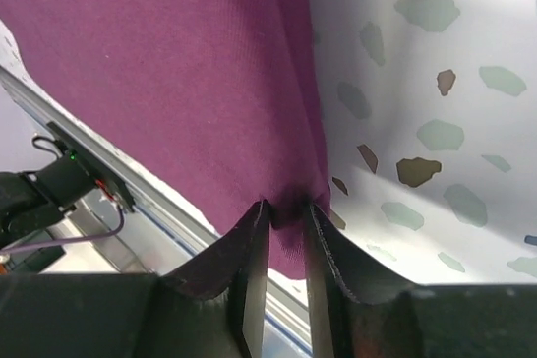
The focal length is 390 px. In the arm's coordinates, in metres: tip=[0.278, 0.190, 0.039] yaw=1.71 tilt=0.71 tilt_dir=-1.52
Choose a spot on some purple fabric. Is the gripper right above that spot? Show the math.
Purple fabric: at (166, 29)
Spot straight below the gripper: (286, 209)
Offset right in the image ≈ -0.061 m
Offset up in the image ≈ 0.053 m
Image right, in the arm's axes = (cos(yaw), sin(yaw)) = (cos(1.71), sin(1.71)) = (-0.139, 0.990)
Image up, in the arm's axes = (-sin(yaw), cos(yaw)) = (-0.990, -0.139)
Move = offset right * image right + offset up * image up = -0.061 * (-0.139, 0.990) + 0.053 * (-0.990, -0.139) = (-0.044, -0.068) m
Target = tip + move = (0.278, 0.190) + (-0.044, -0.068) = (0.234, 0.122) m
Distance to move = sqrt((-0.044)^2 + (-0.068)^2) = 0.081 m
Lined up (within 0.02 m)? 0.081 >= 0.02, so no
